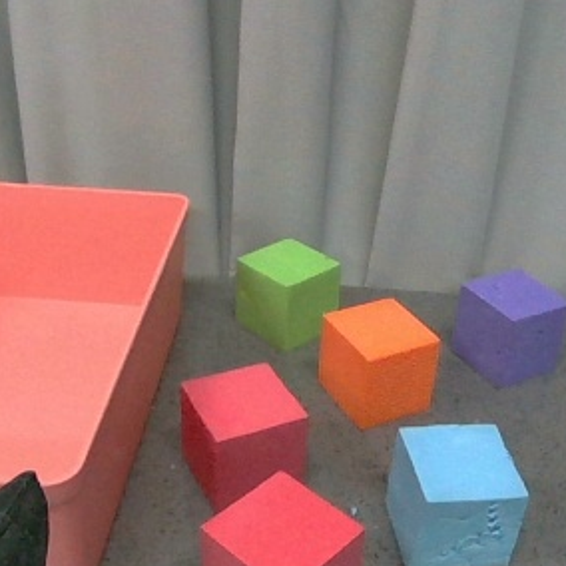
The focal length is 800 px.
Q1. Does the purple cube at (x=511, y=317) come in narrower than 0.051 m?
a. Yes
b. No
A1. b. No

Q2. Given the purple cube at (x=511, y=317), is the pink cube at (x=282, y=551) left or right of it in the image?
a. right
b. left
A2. b. left

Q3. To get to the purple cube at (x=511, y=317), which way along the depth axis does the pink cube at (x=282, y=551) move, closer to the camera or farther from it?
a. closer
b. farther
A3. b. farther

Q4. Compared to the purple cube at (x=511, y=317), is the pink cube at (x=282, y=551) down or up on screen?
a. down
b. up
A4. a. down

